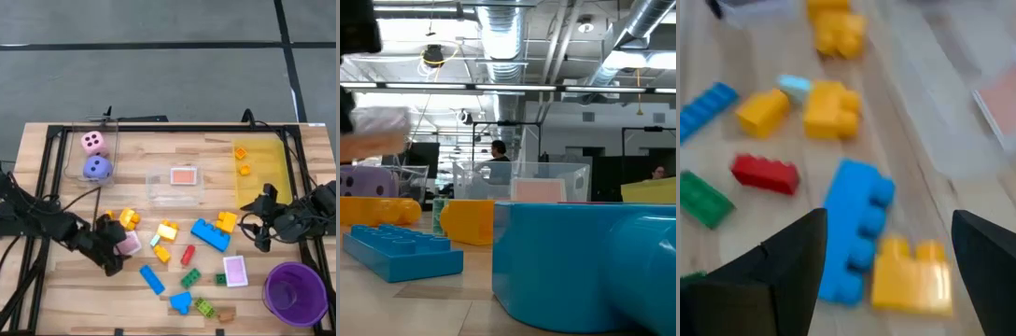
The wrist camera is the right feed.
**Question:** How far left/right must the TCP travel to sit in line with the red brick near [764, 175]?
**Answer:** 11 centimeters to the left.

**Question:** whats the distance to the blue brick near [855, 229] from the gripper fingers
**Answer:** 17 centimeters.

**Question:** Along the gripper's pointing direction, would the red brick near [764, 175] lie beyond a 10 centimeters advance? True or false?
**Answer:** True.

